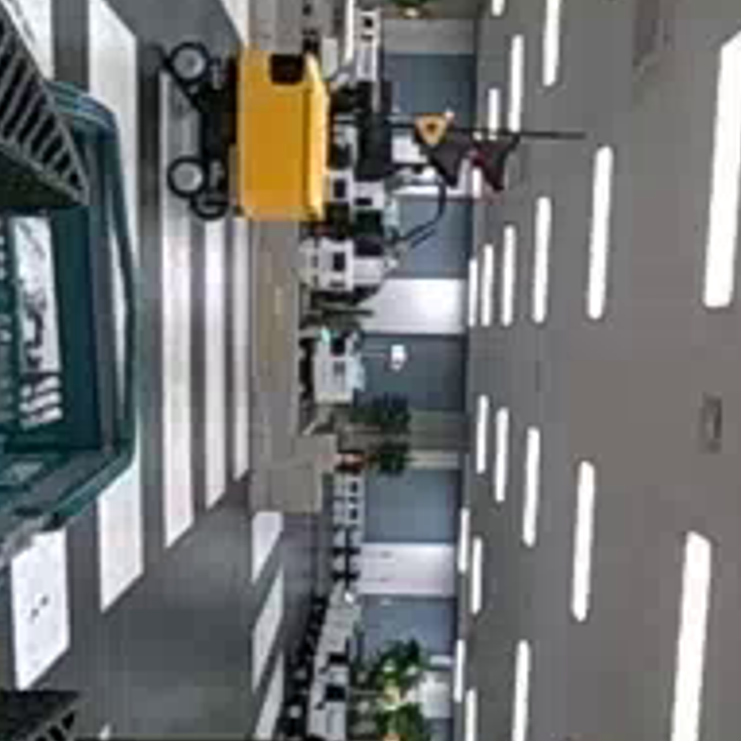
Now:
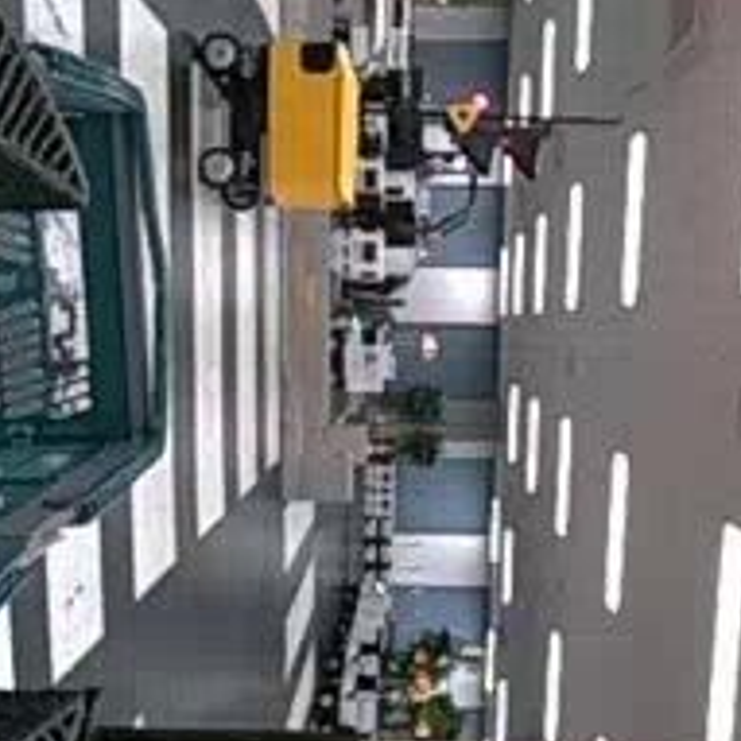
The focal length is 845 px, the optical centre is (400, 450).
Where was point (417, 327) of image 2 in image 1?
[385, 338]
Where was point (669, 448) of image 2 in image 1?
[634, 458]
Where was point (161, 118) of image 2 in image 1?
[129, 127]
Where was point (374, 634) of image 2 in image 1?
[342, 644]
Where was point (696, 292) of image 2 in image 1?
[660, 304]
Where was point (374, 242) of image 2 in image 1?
[343, 252]
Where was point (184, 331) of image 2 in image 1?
[153, 341]
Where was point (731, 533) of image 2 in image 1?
[694, 542]
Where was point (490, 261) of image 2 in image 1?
[459, 272]
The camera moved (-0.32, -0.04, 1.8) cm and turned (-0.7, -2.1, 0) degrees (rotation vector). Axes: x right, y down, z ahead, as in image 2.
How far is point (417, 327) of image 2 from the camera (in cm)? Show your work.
Same point in image 1: (385, 338)
Lens distortion: small
With the camera's turn undone = (385, 338) rotated by (0.7, 2.1, 0) degrees = (416, 327)
Disparity in x = 416 - 417 = -1 px, too small to triangulate
Estimated depth ≈ 1310.7 cm
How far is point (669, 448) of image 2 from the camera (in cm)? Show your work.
Same point in image 1: (634, 458)
Lens distortion: small
With the camera's turn undone = (634, 458) rotated by (0.7, 2.1, 0) degrees = (668, 448)
Disparity in x = 668 - 669 = -1 px, too small to triangulate
Estimated depth ≈ 533.4 cm
